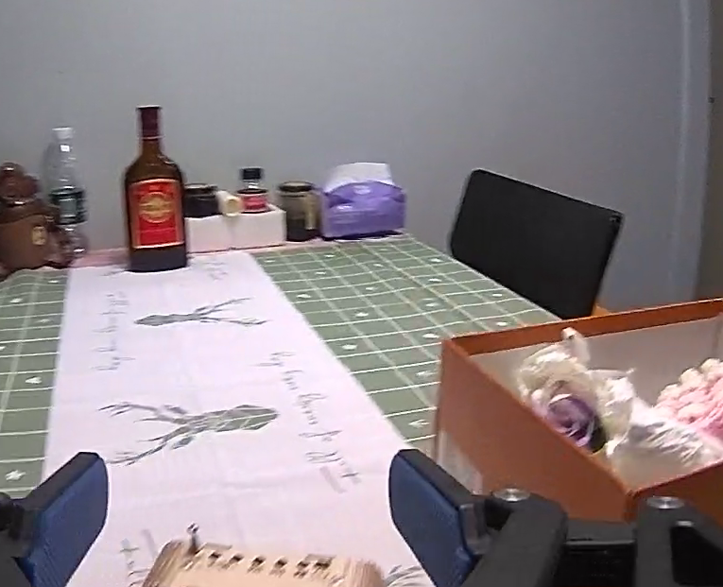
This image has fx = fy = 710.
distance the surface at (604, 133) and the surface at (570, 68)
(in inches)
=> Looks like 6.8 inches.
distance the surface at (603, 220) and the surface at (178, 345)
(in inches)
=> Looks like 21.9 inches.
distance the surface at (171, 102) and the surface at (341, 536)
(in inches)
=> Looks like 35.4 inches.
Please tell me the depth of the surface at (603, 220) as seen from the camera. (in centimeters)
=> I'd estimate 88.6 centimeters.
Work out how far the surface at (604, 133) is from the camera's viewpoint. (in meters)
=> 1.491 meters or so.
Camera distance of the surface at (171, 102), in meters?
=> I'd say 1.143 meters.
